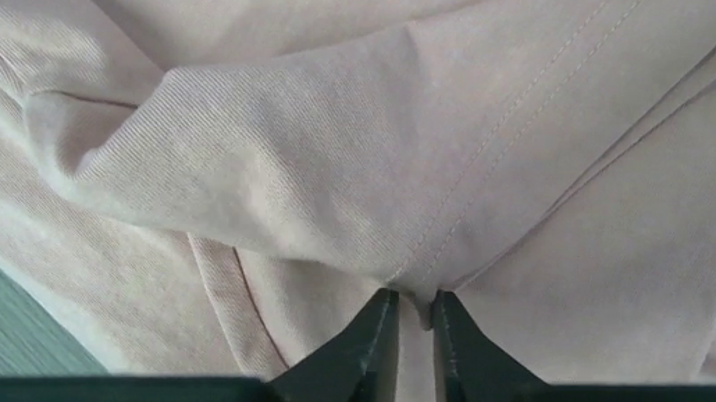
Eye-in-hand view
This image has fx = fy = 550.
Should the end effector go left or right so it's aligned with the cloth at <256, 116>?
Left

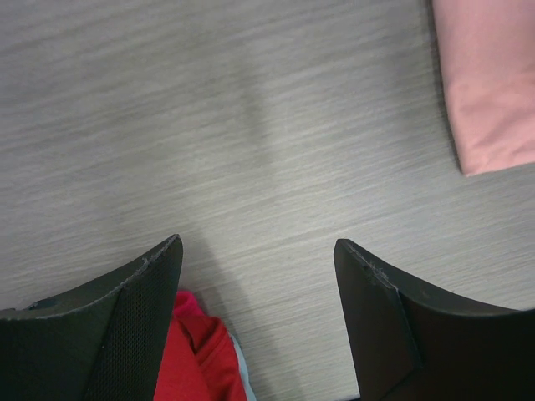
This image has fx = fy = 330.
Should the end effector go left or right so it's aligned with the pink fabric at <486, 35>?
Right

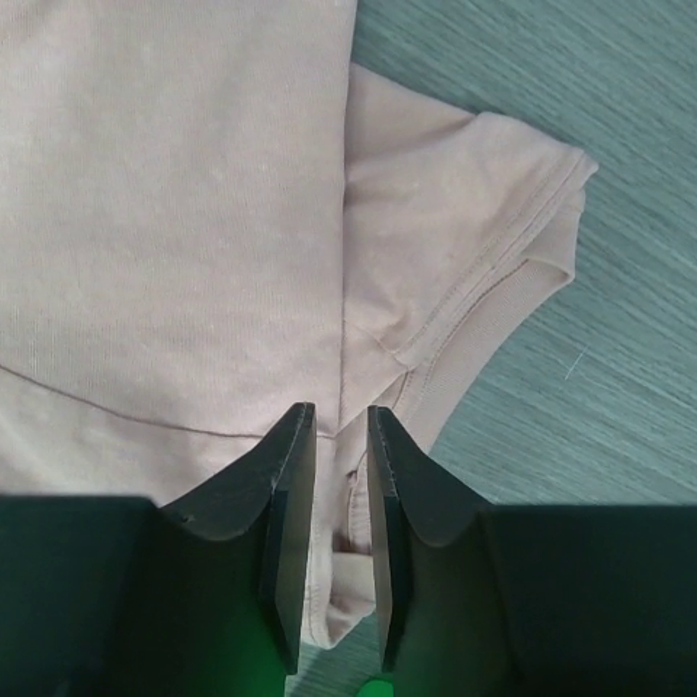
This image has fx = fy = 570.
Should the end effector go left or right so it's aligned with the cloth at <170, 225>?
Left

